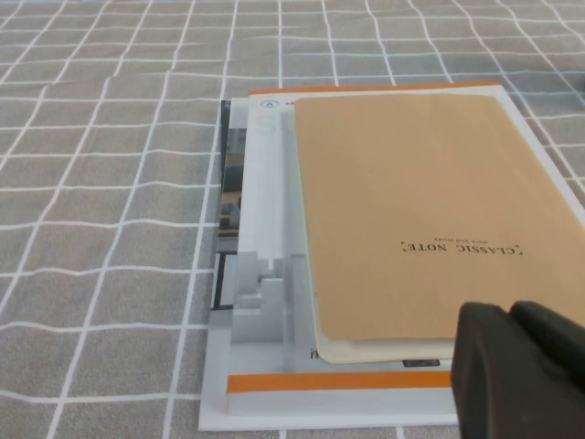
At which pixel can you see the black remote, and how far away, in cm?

no black remote visible

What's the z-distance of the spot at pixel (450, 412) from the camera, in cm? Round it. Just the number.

23

